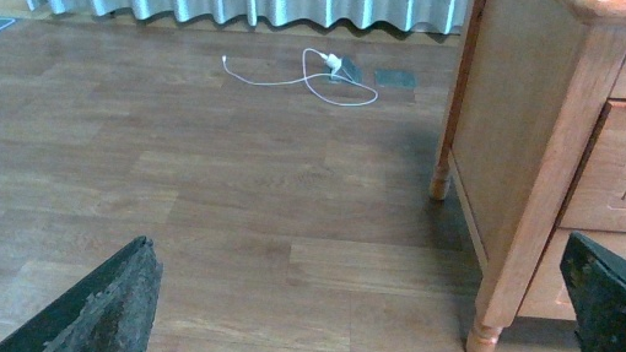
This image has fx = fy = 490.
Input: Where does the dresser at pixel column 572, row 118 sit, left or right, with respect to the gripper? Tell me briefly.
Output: Right, no doubt.
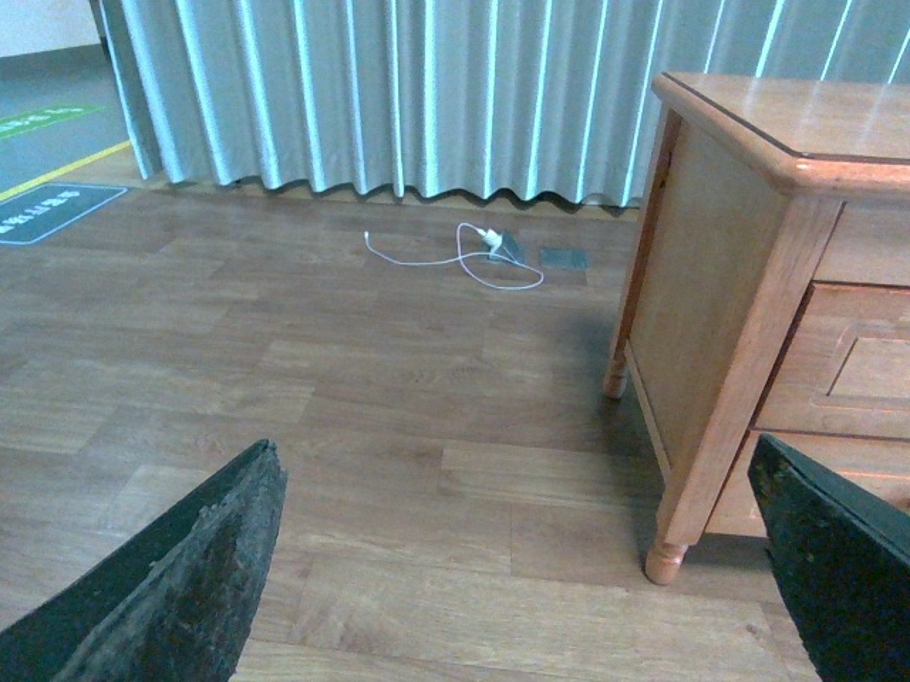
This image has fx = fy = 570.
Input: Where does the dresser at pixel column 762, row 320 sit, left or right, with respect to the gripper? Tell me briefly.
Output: Right, no doubt.
